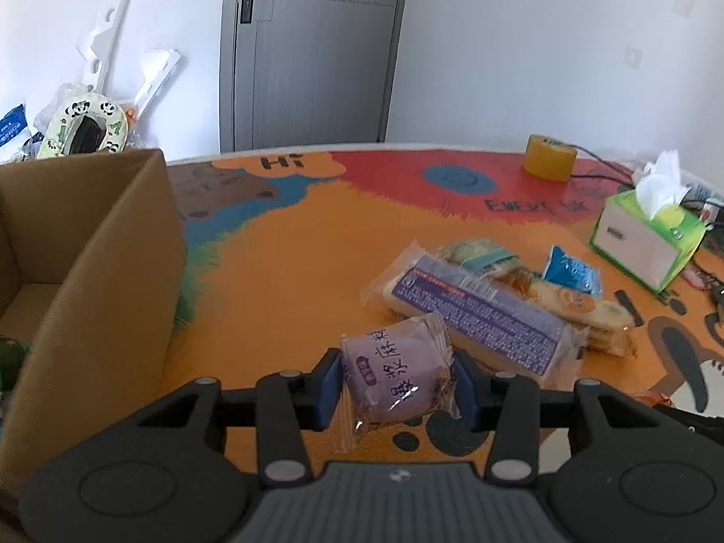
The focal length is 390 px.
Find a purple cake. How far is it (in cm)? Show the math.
Position in the image: (390, 369)
Edges: (346, 386), (451, 357)
Size in the image = sqrt((451 - 346)^2 + (386 - 357)^2) = 109 px
Physical size: about 3.9 cm
Distance = focal length * physical size / size in the image = 390 * 3.9 / 109 = 14.0 cm
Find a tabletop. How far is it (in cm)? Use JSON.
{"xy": [299, 257], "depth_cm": 29.1}
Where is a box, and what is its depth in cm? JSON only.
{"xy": [92, 273], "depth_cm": 10.4}
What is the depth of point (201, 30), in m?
1.305
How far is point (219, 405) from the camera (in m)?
0.085
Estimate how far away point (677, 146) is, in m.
0.646
